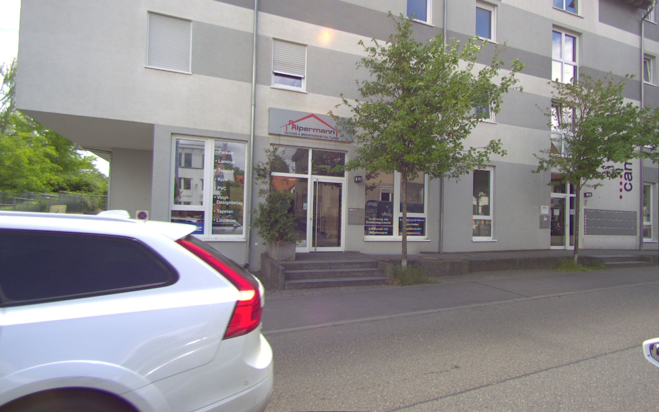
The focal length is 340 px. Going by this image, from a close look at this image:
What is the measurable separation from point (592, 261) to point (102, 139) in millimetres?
16410

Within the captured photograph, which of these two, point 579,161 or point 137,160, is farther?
point 137,160

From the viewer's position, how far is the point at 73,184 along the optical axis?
29447 millimetres

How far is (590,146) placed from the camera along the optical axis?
34.1 ft

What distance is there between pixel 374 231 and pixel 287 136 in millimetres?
4029

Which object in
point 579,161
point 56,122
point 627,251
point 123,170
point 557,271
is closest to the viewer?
point 56,122

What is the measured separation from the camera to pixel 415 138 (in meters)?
7.52

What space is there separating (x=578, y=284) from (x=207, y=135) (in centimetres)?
995

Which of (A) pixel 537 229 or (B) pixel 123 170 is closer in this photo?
(B) pixel 123 170

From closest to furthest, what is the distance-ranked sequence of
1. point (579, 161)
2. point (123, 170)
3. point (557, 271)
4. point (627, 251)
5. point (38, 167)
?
1. point (557, 271)
2. point (579, 161)
3. point (123, 170)
4. point (627, 251)
5. point (38, 167)

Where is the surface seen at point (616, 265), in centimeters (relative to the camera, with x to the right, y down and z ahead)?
(951, 183, 1128)

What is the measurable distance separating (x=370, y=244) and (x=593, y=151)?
7.09 meters

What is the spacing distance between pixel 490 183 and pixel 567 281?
4.75 m

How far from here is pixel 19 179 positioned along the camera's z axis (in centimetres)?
2307

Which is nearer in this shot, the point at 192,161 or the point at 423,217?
the point at 192,161

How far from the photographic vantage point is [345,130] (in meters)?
8.41

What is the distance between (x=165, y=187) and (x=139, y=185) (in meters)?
4.16

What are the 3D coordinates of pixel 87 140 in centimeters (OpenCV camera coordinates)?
(-790, -209, 1091)

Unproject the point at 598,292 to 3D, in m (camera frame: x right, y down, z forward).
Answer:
(5.82, 1.76, 7.38)

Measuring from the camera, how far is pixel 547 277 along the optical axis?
8913 mm

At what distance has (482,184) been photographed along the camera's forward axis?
13.4 m

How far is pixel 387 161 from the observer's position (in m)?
8.79

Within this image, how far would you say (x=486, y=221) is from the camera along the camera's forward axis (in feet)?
40.8
